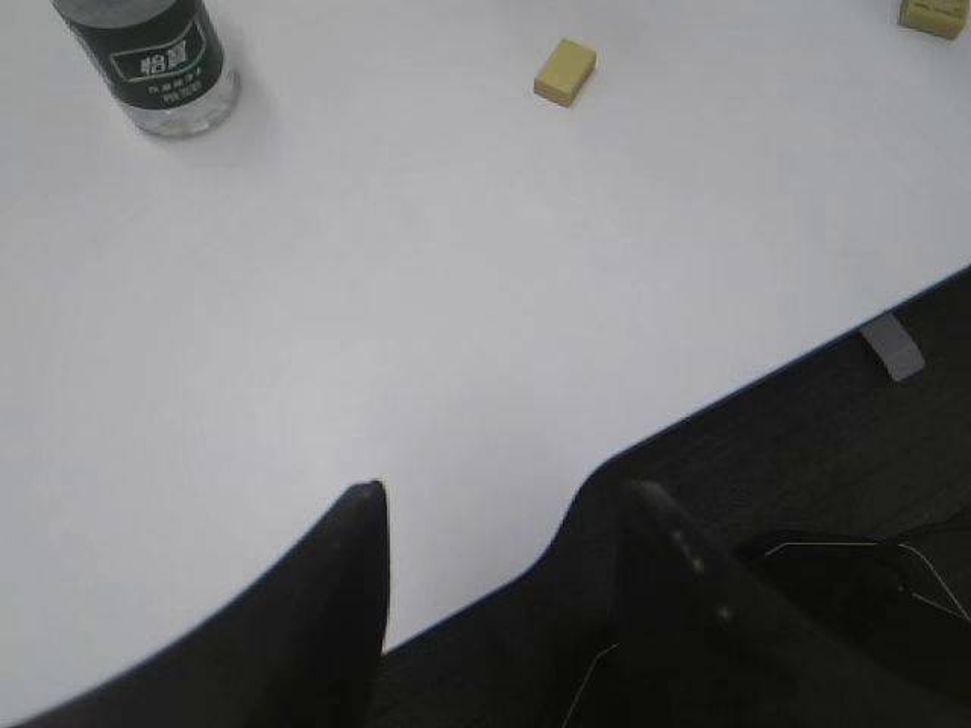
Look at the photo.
Operator: Would the eraser at [563, 69] make it through a 2 inches-wide passage?
Robot: yes
Operator: Given the eraser at [563, 69] and the bottle at [152, 59], return the one farther from the camera. Reply in plain English.
Robot: My answer is the eraser.
Operator: Please tell me how long the eraser at [563, 69] is. Reply in plain English.
Robot: Around 1.3 inches long.
